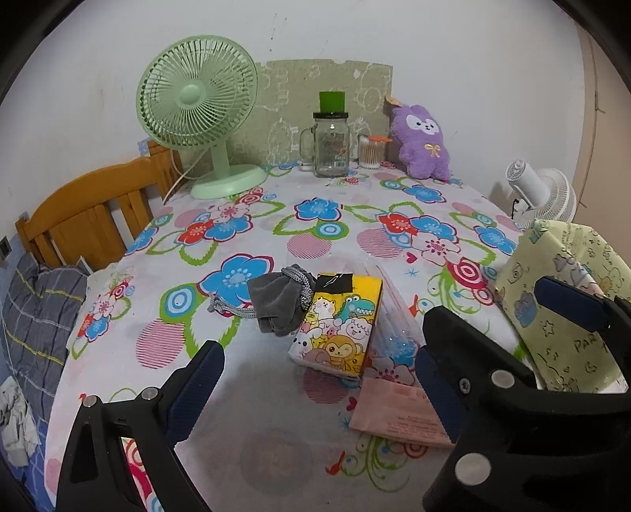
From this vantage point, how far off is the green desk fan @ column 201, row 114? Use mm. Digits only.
292
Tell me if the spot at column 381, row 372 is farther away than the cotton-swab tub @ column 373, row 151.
No.
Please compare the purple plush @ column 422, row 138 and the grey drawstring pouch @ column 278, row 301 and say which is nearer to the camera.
grey drawstring pouch
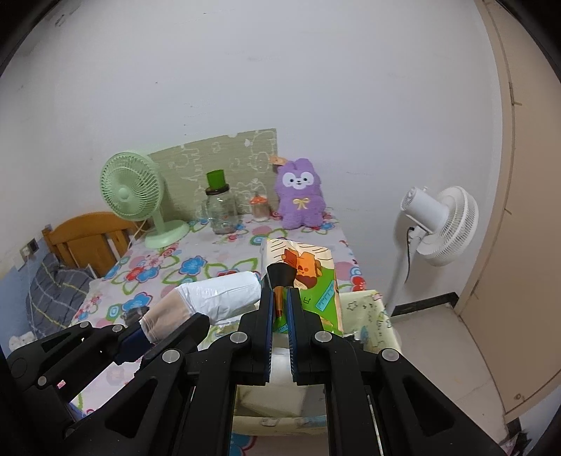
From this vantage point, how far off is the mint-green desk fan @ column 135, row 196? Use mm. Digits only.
488
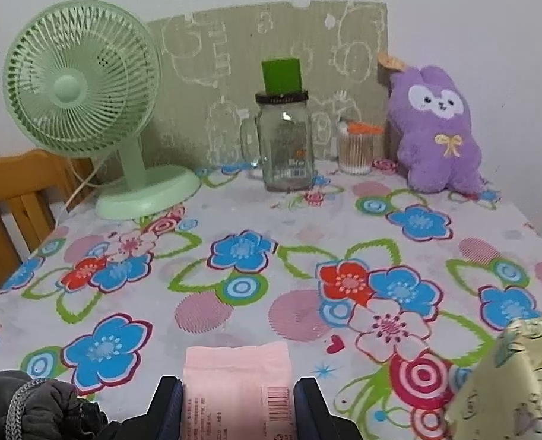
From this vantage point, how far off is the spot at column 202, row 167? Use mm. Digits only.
656
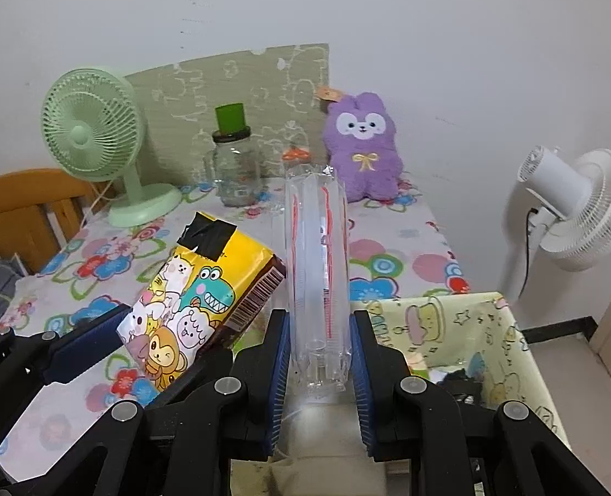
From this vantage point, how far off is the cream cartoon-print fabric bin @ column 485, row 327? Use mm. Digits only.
243
